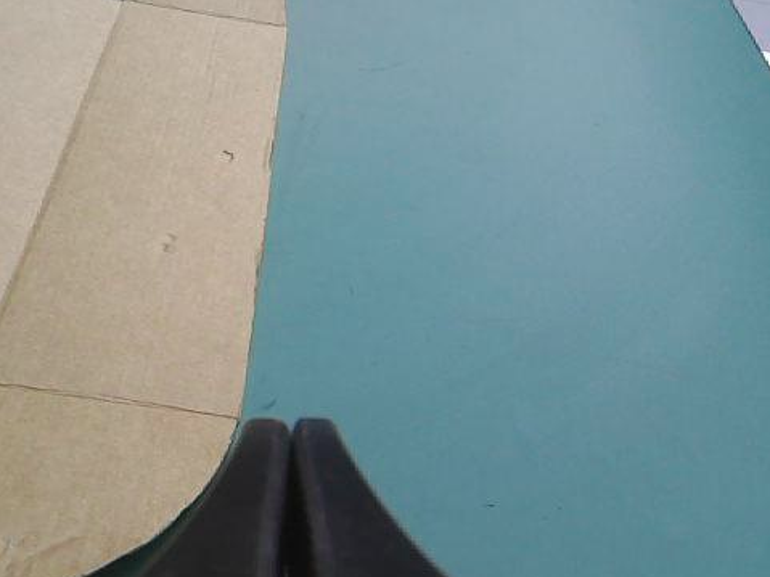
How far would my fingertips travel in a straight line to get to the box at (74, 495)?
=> 6.6 inches
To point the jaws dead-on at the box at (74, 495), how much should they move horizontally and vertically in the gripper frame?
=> 2.8 inches to the left and 3.7 inches down
